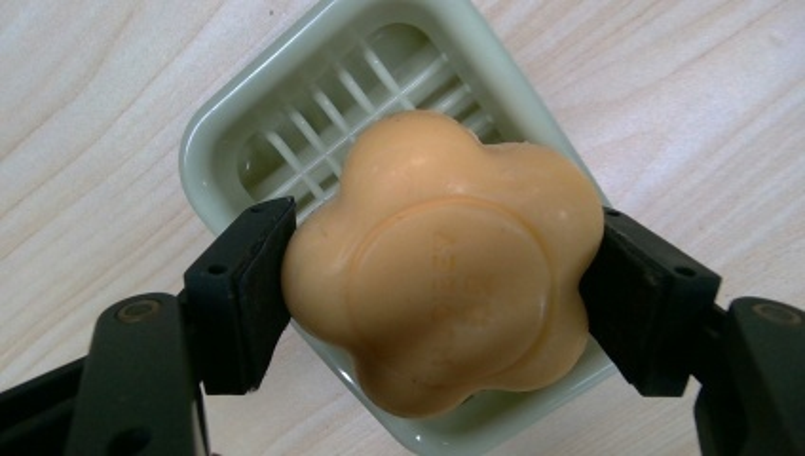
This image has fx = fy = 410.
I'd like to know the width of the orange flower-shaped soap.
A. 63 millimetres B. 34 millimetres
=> A. 63 millimetres
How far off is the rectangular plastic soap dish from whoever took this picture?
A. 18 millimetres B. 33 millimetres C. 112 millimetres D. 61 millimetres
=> C. 112 millimetres
